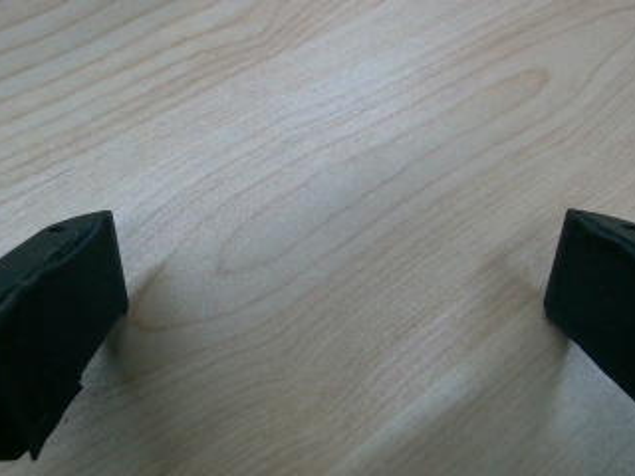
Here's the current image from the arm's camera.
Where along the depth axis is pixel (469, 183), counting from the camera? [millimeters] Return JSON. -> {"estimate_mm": 109}
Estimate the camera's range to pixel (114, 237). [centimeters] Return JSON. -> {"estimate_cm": 8.1}
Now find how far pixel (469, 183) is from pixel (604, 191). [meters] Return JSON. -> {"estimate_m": 0.034}
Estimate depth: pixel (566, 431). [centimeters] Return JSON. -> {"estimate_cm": 8.7}
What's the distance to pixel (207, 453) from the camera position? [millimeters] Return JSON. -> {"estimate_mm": 83}
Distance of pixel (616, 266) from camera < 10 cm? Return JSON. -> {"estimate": true}
